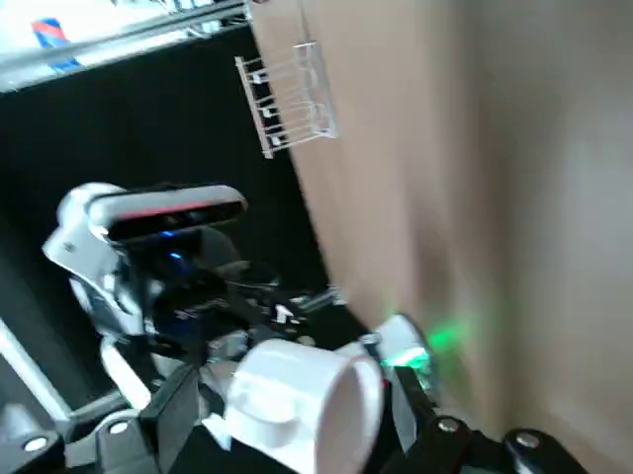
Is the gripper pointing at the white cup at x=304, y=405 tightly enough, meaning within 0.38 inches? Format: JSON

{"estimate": false}

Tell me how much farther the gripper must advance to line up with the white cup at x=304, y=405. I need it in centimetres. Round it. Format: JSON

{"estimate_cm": 1}

